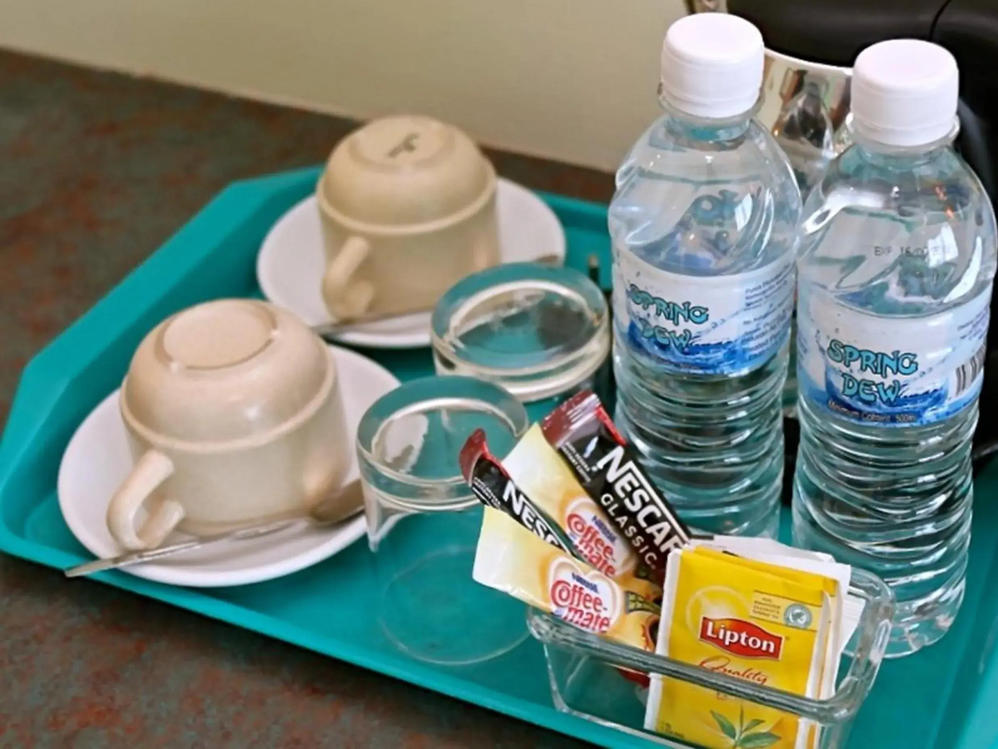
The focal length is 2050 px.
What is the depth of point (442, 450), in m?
0.737
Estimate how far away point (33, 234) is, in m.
0.944
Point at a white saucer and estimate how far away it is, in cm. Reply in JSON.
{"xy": [210, 562], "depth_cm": 73.9}
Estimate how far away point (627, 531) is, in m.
0.686
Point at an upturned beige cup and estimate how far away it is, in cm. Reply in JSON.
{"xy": [227, 422], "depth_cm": 72.6}
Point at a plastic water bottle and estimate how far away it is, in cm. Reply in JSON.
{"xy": [894, 340], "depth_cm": 63.0}
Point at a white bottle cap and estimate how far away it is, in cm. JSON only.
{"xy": [904, 92], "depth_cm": 60.4}
